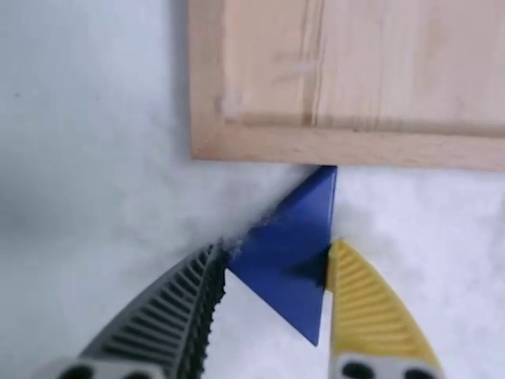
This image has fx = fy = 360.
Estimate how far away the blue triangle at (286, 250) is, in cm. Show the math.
True size ≈ 2.9 cm
Edge pixels: (241, 245), (327, 256)
Apparent size = sqrt((327 - 241)^2 + (256 - 245)^2) = 87 px
Distance = focal length * true size / apparent size = 360 * 2.9 / 87 = 12.0 cm
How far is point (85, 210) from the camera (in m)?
0.123
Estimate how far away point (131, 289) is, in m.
0.133
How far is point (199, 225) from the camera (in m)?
0.123
